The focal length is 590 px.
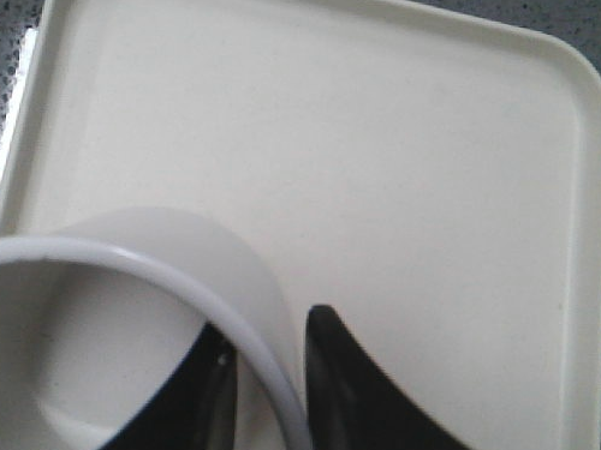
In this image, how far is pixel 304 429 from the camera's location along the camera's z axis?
0.316ft

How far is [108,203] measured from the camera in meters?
0.206

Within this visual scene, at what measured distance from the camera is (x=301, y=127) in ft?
0.740

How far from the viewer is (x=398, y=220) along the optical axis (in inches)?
9.08

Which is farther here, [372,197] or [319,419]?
[372,197]

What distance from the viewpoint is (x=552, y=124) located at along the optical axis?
0.822 ft

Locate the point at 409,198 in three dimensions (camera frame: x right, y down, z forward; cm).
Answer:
(4.2, -1.0, 23.3)

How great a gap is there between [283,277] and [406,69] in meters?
0.098

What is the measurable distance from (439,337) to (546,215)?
6.7cm

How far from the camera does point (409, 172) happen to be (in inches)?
9.21

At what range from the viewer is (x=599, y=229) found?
0.241m

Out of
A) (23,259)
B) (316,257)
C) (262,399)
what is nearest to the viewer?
(23,259)

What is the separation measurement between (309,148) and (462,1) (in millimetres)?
94

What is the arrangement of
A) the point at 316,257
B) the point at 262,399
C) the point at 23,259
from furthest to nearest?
the point at 316,257
the point at 262,399
the point at 23,259

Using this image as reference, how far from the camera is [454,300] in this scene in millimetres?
232

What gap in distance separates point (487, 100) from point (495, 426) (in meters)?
0.127

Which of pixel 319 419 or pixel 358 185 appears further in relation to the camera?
pixel 358 185

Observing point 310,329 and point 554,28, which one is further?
point 554,28

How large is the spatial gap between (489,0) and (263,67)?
0.104 meters

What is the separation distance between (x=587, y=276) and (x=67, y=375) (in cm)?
19.3

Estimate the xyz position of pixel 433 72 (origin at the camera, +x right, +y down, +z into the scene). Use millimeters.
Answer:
(54, -62, 241)

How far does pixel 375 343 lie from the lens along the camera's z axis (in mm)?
223

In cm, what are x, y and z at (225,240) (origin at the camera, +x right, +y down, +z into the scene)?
(-2.7, 0.6, 21.3)
